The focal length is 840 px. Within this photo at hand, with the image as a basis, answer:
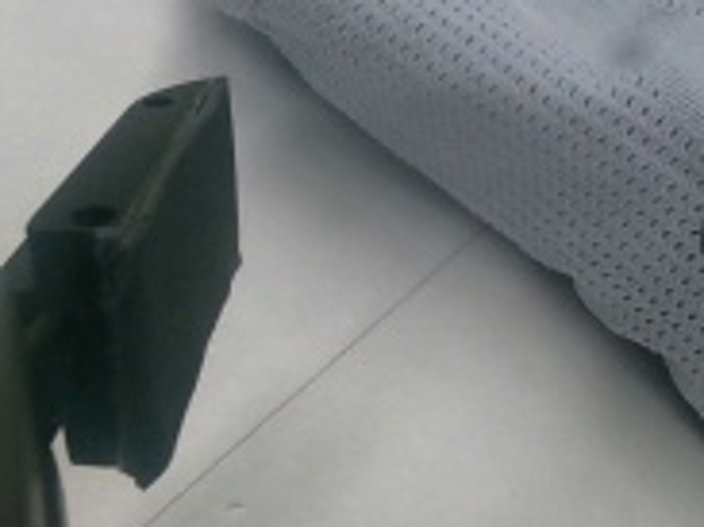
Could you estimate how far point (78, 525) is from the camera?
0.506 feet

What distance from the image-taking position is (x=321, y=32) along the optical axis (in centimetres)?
17.9

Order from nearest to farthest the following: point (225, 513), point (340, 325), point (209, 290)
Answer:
1. point (209, 290)
2. point (225, 513)
3. point (340, 325)

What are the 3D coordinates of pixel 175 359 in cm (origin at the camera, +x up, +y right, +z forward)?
(-1.0, -1.8, 9.0)

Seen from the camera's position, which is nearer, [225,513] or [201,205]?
[201,205]

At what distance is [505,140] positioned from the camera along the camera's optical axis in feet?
0.577

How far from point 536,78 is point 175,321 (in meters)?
0.107

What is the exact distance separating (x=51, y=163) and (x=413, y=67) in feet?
0.260

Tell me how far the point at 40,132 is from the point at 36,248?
116 mm

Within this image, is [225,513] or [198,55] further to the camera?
[198,55]

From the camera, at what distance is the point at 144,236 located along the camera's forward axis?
0.260 feet

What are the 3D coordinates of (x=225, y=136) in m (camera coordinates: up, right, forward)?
(0.016, -0.016, 0.107)

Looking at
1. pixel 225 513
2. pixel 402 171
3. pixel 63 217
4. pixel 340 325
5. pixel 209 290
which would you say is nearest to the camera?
pixel 63 217

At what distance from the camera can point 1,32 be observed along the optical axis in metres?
0.191

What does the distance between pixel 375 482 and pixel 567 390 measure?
51mm

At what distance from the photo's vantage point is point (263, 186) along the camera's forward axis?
19.2 cm

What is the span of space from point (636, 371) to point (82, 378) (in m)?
0.150

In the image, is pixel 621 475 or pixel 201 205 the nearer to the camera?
pixel 201 205

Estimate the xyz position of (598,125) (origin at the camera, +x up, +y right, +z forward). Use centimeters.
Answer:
(2.9, 5.1, 16.7)

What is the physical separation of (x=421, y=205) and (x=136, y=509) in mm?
92

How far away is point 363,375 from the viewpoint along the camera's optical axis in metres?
0.179

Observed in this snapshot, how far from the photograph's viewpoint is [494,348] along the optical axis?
0.190 m

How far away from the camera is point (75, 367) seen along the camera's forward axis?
81 millimetres
